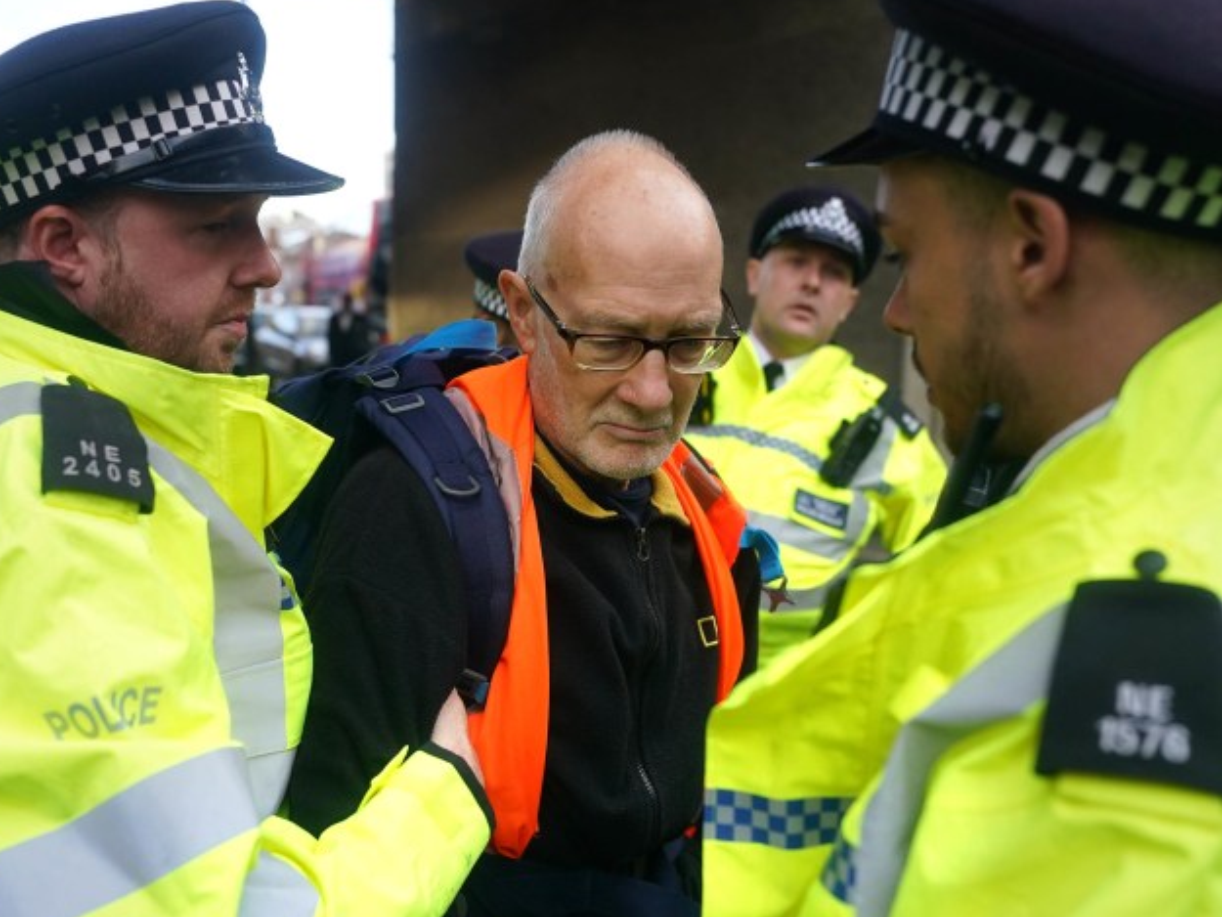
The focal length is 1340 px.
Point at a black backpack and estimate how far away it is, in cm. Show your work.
Location: (431, 452)
Edges: (360, 358), (485, 695)
Size in pixels = sqrt((485 - 360)**2 + (695 - 358)**2) = 359 px
Actual size ~ 29.3 cm
Distance = focal length * actual size / size in pixels = 1340 * 29.3 / 359 = 109.4 cm
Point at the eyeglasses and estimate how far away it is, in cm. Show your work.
Location: (636, 347)
Edges: (556, 331), (736, 349)
Size in pixels = sqrt((736 - 556)**2 + (349 - 331)**2) = 181 px
Actual size ~ 15.6 cm
Distance = focal length * actual size / size in pixels = 1340 * 15.6 / 181 = 115.5 cm
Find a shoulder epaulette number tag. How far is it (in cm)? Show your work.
Location: (1144, 687)
Edges: (1117, 579), (1170, 783)
Size in pixels = sqrt((1170 - 1117)**2 + (783 - 579)**2) = 211 px
Actual size ~ 9.5 cm
Distance = focal length * actual size / size in pixels = 1340 * 9.5 / 211 = 60.3 cm
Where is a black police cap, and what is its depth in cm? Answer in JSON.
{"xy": [1113, 77], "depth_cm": 64.6}
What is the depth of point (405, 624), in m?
1.001
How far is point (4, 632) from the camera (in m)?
0.760
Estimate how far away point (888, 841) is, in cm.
68.4
